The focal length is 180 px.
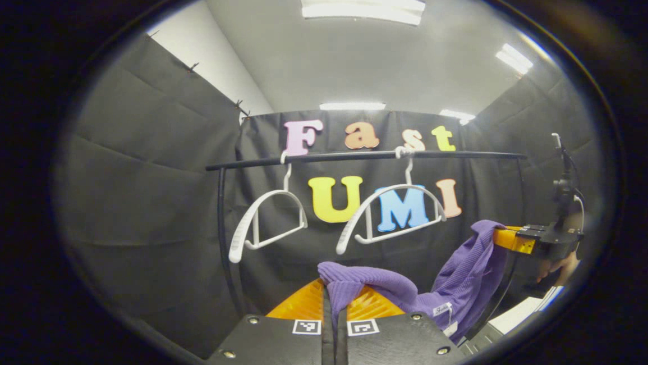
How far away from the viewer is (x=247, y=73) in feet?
5.72

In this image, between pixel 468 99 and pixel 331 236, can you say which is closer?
pixel 331 236

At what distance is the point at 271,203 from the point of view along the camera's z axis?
1037mm

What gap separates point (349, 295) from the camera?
9.3 centimetres

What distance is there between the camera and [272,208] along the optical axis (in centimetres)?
103.0

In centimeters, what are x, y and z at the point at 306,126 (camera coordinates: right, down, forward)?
(-12.5, -44.9, 121.3)

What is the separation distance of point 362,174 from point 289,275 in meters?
0.81

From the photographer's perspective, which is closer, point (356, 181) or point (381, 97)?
point (356, 181)

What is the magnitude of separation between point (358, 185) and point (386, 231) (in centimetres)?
35.6

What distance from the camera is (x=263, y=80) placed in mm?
2066

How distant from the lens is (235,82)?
4.894 feet

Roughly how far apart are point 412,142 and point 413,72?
1.68 metres

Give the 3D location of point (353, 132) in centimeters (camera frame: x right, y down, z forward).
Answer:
(20.2, -39.7, 119.2)

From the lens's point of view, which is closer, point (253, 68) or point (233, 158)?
point (233, 158)

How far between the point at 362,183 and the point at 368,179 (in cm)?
4.6

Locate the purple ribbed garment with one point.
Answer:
(463, 277)

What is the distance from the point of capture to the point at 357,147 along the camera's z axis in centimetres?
116.1

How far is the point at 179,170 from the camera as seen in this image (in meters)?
0.70
